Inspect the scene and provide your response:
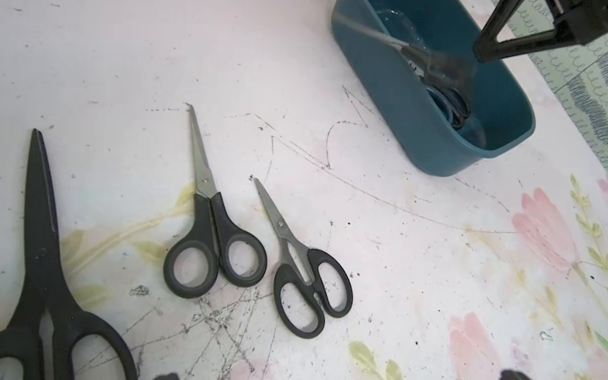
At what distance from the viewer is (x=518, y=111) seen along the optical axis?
36.4 cm

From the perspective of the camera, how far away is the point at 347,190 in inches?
11.67

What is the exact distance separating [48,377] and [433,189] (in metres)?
0.32

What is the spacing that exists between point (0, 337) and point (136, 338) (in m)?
0.06

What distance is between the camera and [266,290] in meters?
0.23

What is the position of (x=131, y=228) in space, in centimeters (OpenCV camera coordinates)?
(-10.6, 2.3, 22.2)

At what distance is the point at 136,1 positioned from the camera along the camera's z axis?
0.992 ft

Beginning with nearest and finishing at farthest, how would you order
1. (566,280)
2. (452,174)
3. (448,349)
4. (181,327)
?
1. (181,327)
2. (448,349)
3. (452,174)
4. (566,280)

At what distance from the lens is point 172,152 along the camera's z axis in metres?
0.26

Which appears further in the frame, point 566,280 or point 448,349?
point 566,280

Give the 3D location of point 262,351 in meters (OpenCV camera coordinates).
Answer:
(-0.025, 0.097, 0.216)

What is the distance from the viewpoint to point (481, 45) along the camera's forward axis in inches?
9.69

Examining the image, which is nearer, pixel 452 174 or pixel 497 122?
pixel 452 174

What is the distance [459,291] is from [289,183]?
0.18 meters

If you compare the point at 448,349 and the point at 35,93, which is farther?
the point at 448,349

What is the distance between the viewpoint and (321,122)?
32.0 centimetres

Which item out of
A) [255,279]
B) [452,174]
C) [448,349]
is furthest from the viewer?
[452,174]

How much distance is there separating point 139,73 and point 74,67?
0.04 meters

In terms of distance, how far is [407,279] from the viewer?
0.28 meters

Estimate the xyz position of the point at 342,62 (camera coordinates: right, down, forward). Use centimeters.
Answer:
(4.4, -13.0, 36.9)

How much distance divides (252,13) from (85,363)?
305 millimetres

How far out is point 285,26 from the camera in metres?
0.36

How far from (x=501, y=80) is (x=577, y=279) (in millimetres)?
239
